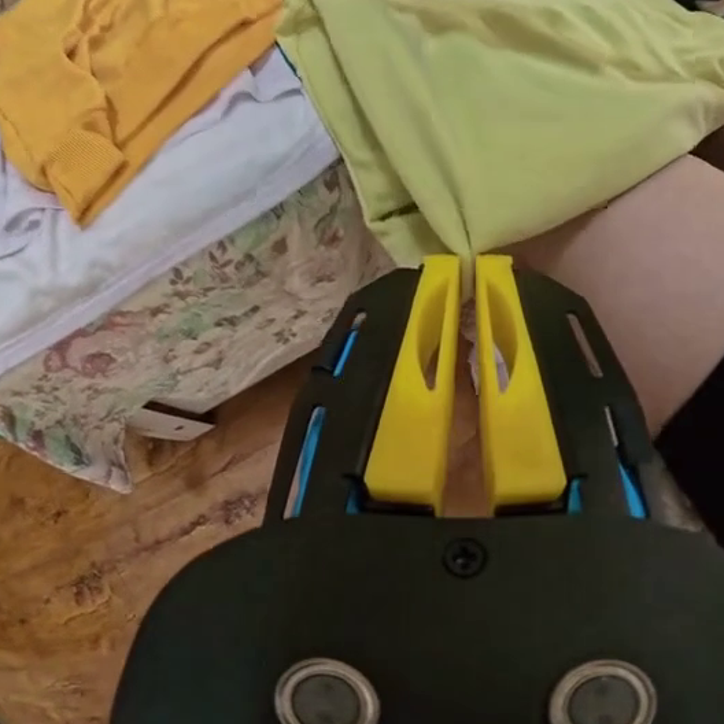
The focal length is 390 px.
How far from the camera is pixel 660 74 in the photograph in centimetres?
17.3

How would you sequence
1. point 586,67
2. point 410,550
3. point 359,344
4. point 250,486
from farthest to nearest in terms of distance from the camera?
point 250,486, point 586,67, point 359,344, point 410,550

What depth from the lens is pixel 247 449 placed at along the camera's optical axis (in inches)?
29.88

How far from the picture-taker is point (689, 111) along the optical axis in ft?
0.54

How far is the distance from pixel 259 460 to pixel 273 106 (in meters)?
0.64

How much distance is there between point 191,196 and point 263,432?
0.58 meters

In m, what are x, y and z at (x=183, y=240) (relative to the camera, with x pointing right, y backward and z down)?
(-0.128, -0.253, -0.075)

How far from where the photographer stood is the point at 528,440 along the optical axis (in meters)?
0.07

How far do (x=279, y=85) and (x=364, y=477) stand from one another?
0.937 ft

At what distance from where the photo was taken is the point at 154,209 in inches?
9.40

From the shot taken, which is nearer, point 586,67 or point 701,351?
point 701,351

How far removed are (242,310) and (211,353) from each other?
67mm

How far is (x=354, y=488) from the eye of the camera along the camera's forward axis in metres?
0.07

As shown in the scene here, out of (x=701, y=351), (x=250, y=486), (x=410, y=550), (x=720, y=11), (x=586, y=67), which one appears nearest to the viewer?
(x=410, y=550)

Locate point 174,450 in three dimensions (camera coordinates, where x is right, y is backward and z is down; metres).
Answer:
(-0.389, -0.777, 0.193)

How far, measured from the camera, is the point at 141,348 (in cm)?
33.3

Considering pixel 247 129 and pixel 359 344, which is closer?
pixel 359 344

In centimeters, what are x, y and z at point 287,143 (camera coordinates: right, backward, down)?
(-5.7, -23.3, -14.0)

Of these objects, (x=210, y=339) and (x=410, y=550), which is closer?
(x=410, y=550)

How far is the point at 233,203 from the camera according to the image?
24.6 centimetres

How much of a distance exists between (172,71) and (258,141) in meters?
0.12

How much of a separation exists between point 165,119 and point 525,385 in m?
0.32

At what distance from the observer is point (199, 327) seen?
353 mm
